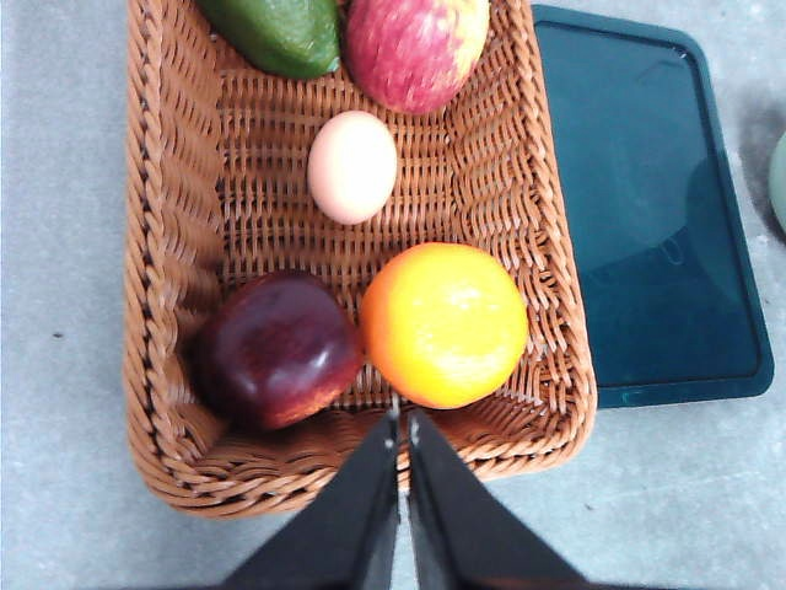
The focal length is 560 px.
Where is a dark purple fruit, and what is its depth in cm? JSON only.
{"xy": [276, 349], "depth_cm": 21.3}
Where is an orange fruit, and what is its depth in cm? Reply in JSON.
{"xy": [445, 323], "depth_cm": 23.9}
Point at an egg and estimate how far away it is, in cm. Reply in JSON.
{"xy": [353, 166], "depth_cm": 26.5}
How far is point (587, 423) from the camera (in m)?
0.255
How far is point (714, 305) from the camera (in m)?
0.379
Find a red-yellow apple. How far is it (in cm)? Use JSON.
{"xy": [414, 49], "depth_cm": 26.7}
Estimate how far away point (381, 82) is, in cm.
28.7
